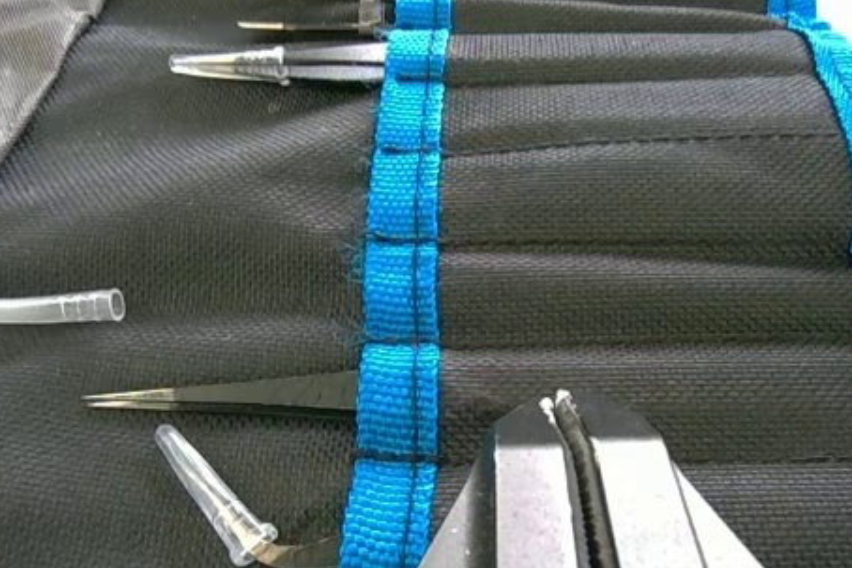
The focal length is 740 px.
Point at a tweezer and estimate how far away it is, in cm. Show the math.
Location: (359, 62)
Endpoints: (171, 66), (383, 62)
Span in pixels = sqrt((383 - 171)^2 + (66 - 62)^2) = 212 px
True span: about 4.4 cm
Distance from the camera = focal length * true span / span in pixels = 740 * 4.4 / 212 = 15.4 cm
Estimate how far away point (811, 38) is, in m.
0.146
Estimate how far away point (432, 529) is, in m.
0.097
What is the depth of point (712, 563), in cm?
6.5
